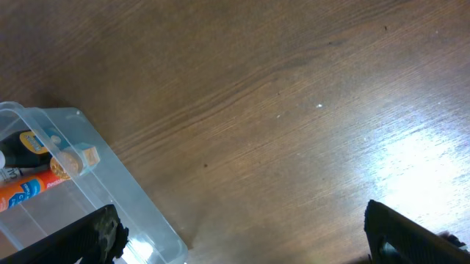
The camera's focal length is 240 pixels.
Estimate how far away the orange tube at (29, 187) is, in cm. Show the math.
Physical size ≈ 2.6 cm
Edge pixels: (24, 177), (33, 196)
Apparent size = sqrt((33 - 24)^2 + (196 - 177)^2) = 21 px
Depth = focal length * physical size / apparent size = 240 * 2.6 / 21 = 29.7 cm
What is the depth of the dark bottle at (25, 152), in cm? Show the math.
Physical size ≈ 4.8 cm
Edge pixels: (25, 130), (25, 167)
Apparent size = 167 - 130 = 37 px
Depth = focal length * physical size / apparent size = 240 * 4.8 / 37 = 31.1 cm
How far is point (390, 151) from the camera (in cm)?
32.6
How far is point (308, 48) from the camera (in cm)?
31.2
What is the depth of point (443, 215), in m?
0.336
